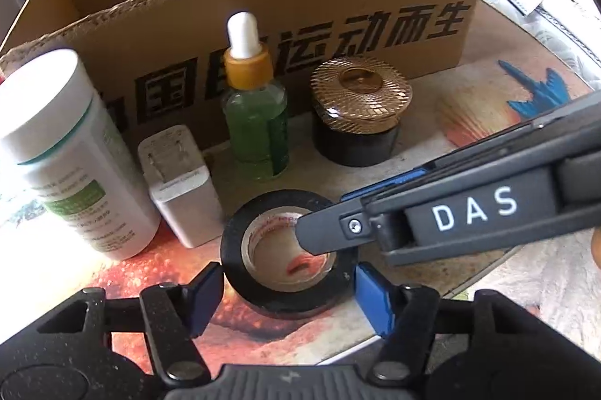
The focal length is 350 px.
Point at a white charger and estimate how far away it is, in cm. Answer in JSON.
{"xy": [181, 187], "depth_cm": 15.4}
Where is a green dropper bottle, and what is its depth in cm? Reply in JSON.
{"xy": [255, 121], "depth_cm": 17.4}
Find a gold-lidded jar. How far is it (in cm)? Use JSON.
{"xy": [356, 102], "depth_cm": 18.7}
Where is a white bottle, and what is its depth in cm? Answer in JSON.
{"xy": [70, 159], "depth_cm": 11.8}
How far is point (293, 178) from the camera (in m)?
0.21
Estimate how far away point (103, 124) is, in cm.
13.2
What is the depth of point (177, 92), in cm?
18.2
